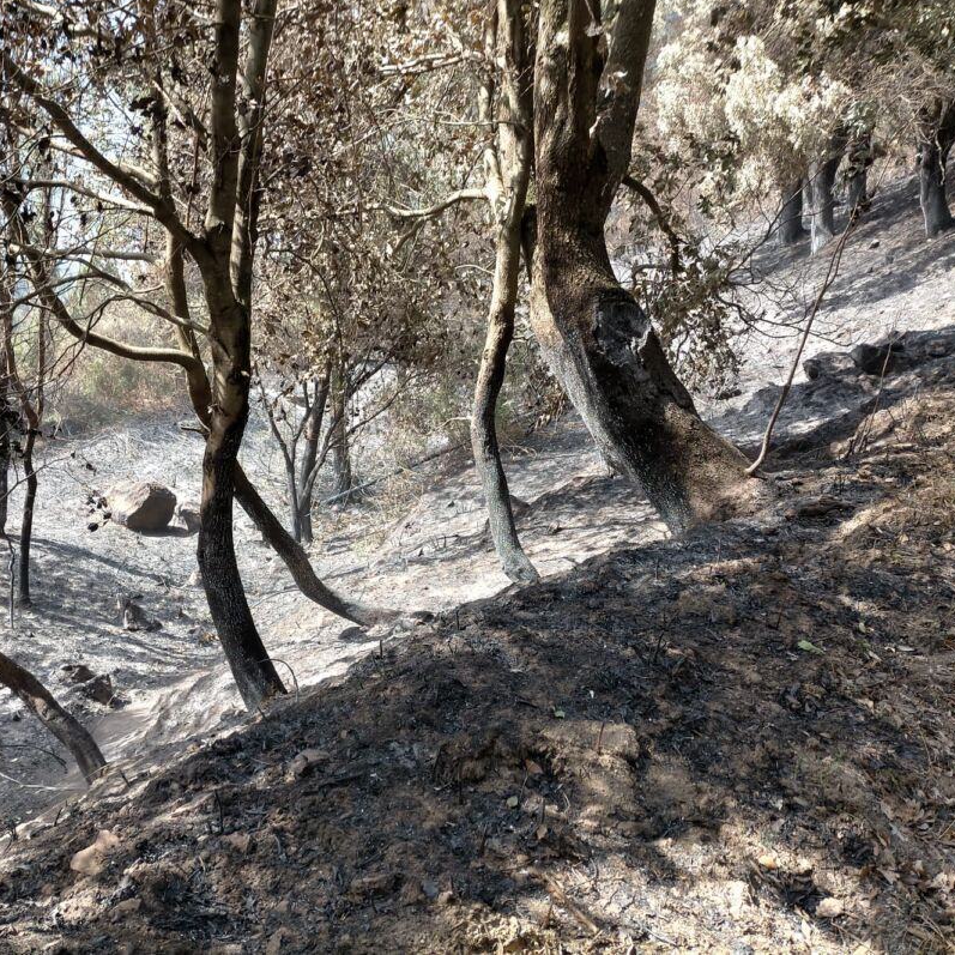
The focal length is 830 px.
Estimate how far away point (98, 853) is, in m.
2.730
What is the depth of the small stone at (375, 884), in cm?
243.0
